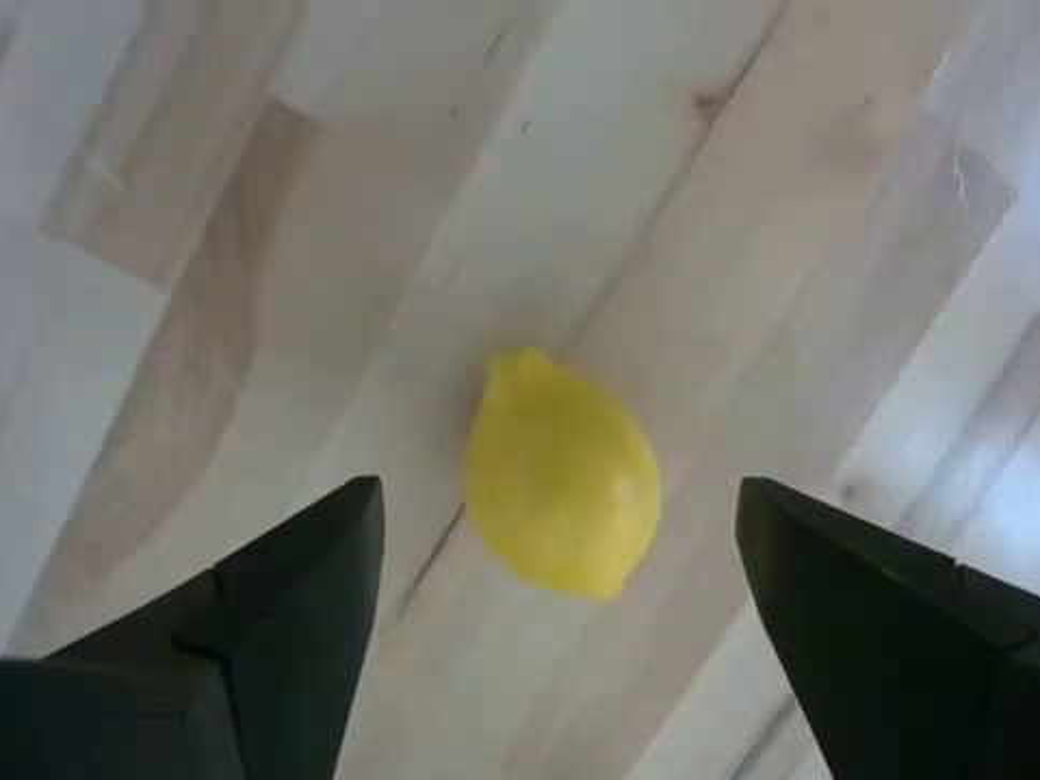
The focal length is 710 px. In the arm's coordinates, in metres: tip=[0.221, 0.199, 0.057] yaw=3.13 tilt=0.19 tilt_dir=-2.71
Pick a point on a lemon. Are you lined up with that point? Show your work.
Lemon: at (562, 475)
Where the gripper would land: (531, 424)
Gap right in the picture ≈ 0.005 m
Gap up in the picture ≈ -0.009 m
Picture right, in the arm's axes = (cos(yaw), sin(yaw)) = (cos(3.13), sin(3.13)) = (-1.000, 0.012)
Picture up, in the arm's axes = (-sin(yaw), cos(yaw)) = (-0.012, -1.000)
Move = gap right · picture right + gap up · picture up = 0.005 · (-1.000, 0.012) + (-0.009) · (-0.012, -1.000) = (-0.005, 0.009) m
Target = tip + move = (0.221, 0.199) + (-0.005, 0.009) = (0.216, 0.208) m
Distance to move = √((-0.005)² + 0.009²) = 0.010 m
Lined up (within 0.02 m)? 0.010 < 0.02, so yes
